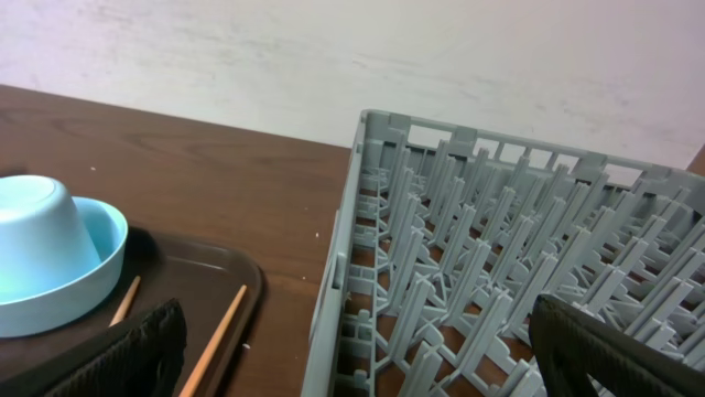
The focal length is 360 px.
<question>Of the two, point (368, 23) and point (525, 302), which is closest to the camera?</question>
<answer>point (525, 302)</answer>
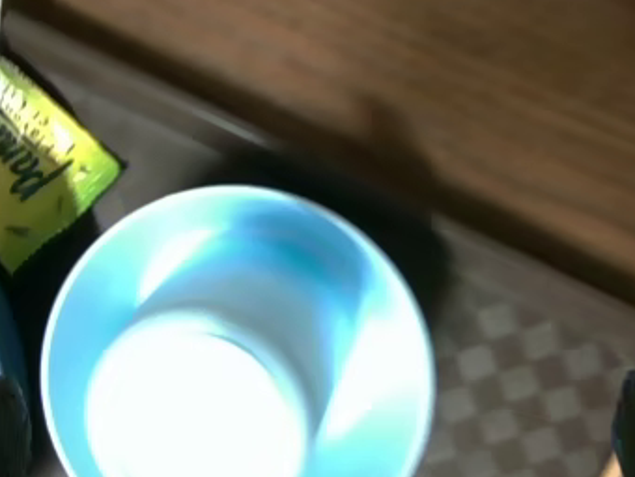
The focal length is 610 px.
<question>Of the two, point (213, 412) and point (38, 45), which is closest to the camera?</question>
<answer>point (213, 412)</answer>
